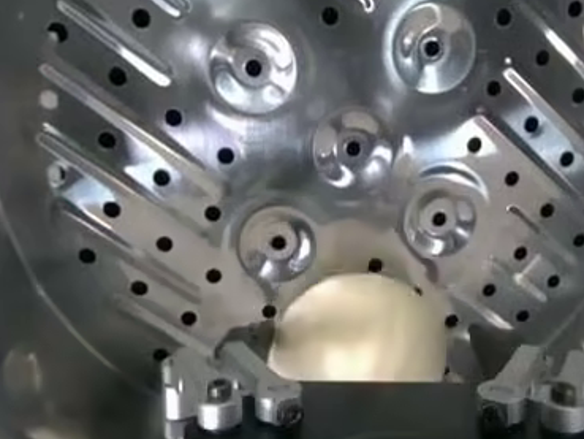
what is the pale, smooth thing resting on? the perforated metal surface
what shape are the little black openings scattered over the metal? small and round
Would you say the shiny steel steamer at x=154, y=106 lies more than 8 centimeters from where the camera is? yes
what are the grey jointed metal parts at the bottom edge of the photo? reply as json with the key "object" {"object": "gripper parts"}
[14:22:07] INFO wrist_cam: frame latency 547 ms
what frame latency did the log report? 547 ms
